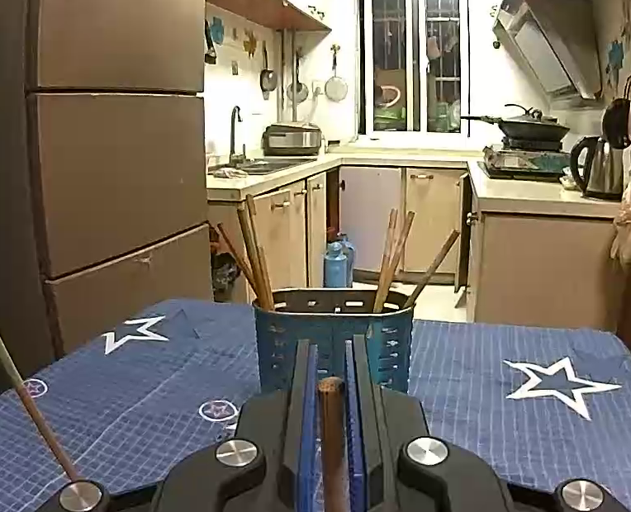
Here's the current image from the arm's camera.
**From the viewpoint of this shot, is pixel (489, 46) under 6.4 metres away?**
yes

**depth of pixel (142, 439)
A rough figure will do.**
0.5 metres

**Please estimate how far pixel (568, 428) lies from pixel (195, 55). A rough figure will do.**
1.2 metres

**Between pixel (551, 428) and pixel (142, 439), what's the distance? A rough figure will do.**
0.4 metres

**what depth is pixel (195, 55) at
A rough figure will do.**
1.2 metres

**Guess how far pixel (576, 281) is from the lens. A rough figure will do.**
1.5 metres

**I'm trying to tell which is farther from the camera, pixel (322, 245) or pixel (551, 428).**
pixel (322, 245)

